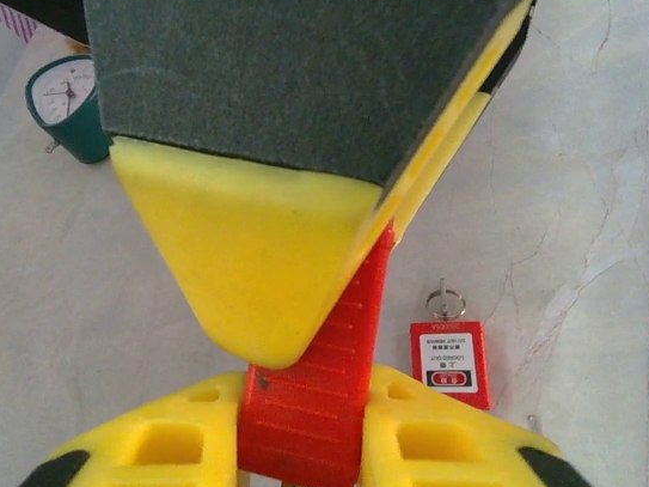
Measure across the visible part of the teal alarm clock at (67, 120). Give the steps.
Actual span ≈ 9.1 cm
Edge pixels: (55, 61), (75, 157)
Apparent span = sqrt((75 - 55)^2 + (157 - 61)^2) = 98 px
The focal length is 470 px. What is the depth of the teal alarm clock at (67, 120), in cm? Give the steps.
Distance = focal length * actual span / apparent span = 470 * 9.1 / 98 = 43.6 cm
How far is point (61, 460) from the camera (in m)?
0.06
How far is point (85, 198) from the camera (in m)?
0.42
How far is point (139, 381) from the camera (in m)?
0.33
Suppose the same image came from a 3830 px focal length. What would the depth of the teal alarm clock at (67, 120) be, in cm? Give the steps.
Distance = focal length * actual span / apparent span = 3830 * 9.1 / 98 = 355.6 cm
